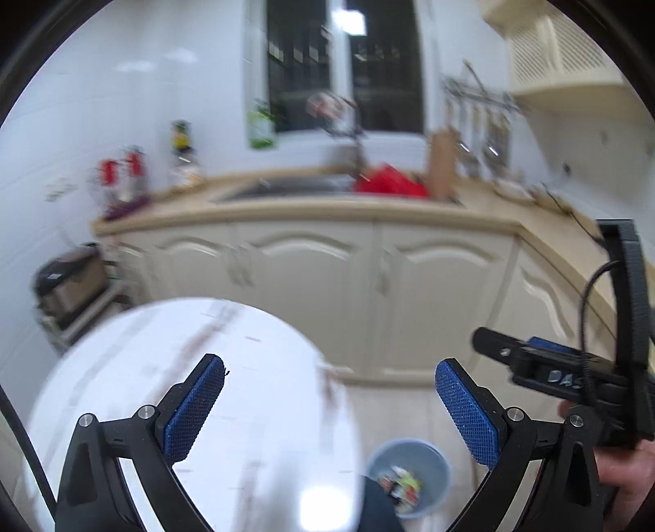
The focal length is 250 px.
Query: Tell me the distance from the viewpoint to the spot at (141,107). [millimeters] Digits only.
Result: 867
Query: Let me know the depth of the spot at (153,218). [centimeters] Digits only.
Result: 79.9
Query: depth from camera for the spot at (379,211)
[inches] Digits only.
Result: 28.3
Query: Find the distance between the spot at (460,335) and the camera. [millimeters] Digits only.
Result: 926
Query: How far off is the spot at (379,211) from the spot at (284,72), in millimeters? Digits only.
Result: 1003
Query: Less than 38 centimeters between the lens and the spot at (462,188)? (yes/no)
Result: no
